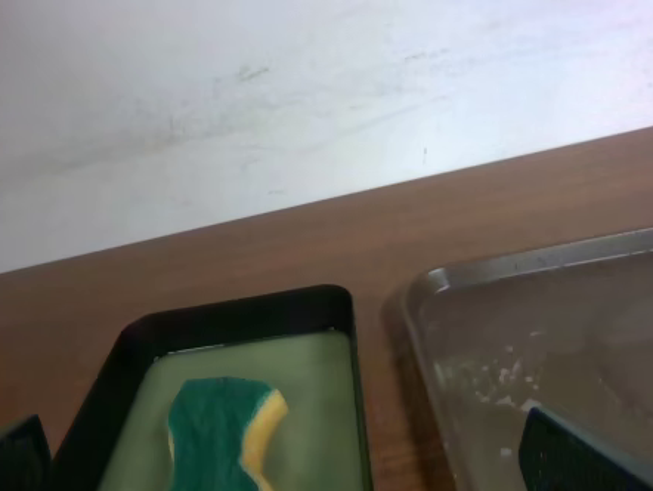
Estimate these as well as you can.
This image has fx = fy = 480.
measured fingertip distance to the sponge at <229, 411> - 21.0 cm
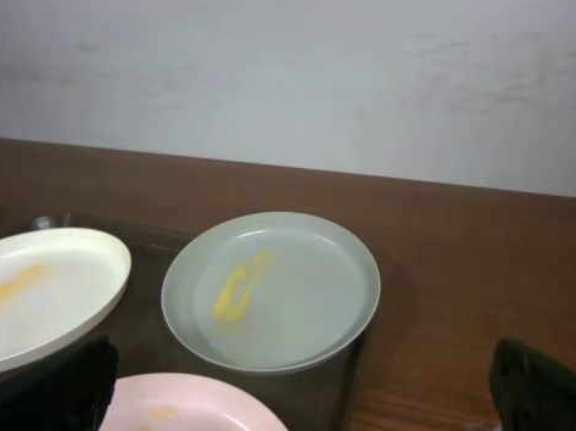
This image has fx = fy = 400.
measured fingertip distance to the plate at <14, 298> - 38.3 cm
